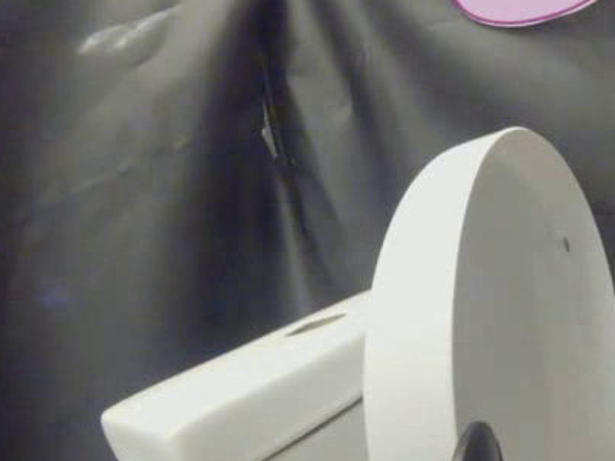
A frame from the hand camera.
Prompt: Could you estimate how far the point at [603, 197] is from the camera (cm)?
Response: 48.4cm.

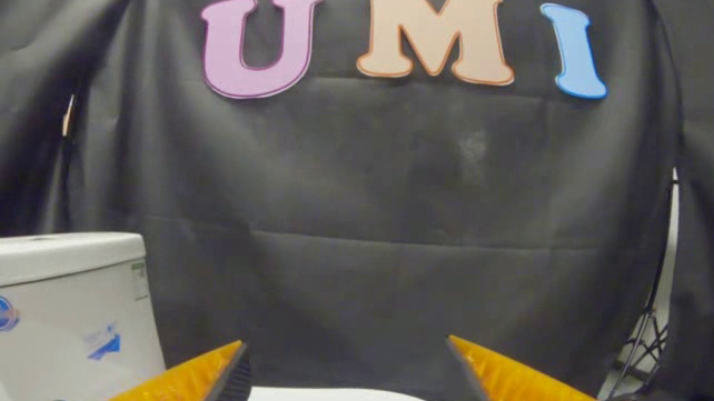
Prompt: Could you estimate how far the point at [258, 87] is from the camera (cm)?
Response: 68.6cm.

